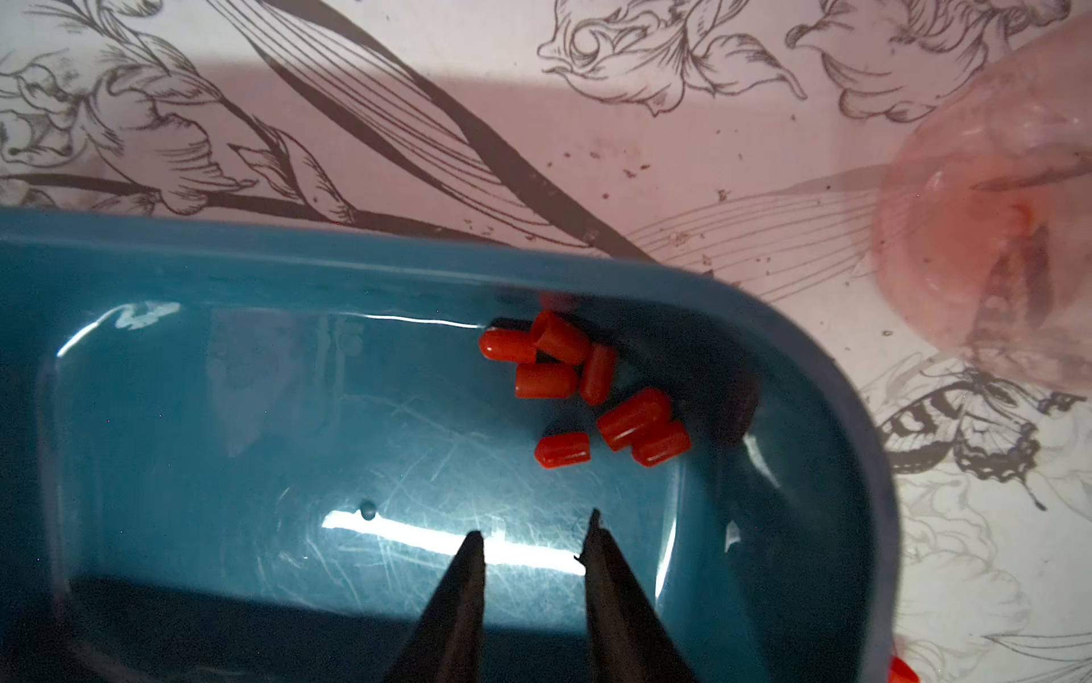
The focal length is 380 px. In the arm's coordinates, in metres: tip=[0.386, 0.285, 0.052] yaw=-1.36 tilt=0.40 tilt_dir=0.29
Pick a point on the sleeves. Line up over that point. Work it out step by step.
Sleeves: pixel (546, 381)
Where the gripper would land: (542, 485)
Error right in the picture ≈ 0.001 m
Error up in the picture ≈ 0.035 m
Picture right, in the arm's axes = (cos(yaw), sin(yaw)) = (cos(-1.36), sin(-1.36)) = (0.209, -0.978)
Picture up, in the arm's axes = (-sin(yaw), cos(yaw)) = (0.978, 0.209)
Move = error right × picture right + error up × picture up = 0.001 × (0.209, -0.978) + 0.035 × (0.978, 0.209) = (0.034, 0.006) m
New position = tip + move = (0.386, 0.285) + (0.034, 0.006) = (0.420, 0.291) m
Length of the move = √(0.034² + 0.006²) = 0.035 m
Lined up before moving (within 0.02 m)? 0.035 ≥ 0.02, so no
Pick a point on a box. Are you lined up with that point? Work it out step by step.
Box: pixel (414, 254)
Where the gripper would land: (542, 485)
Error right in the picture ≈ -0.020 m
Error up in the picture ≈ 0.065 m
Picture right, in the arm's axes = (cos(yaw), sin(yaw)) = (cos(-1.36), sin(-1.36)) = (0.209, -0.978)
Picture up, in the arm's axes = (-sin(yaw), cos(yaw)) = (0.978, 0.209)
Move = error right × picture right + error up × picture up = -0.020 × (0.209, -0.978) + 0.065 × (0.978, 0.209) = (0.059, 0.033) m
New position = tip + move = (0.386, 0.285) + (0.059, 0.033) = (0.445, 0.318) m
Length of the move = √(0.059² + 0.033²) = 0.068 m
Lined up (within 0.02 m)? 0.068 ≥ 0.02, so no
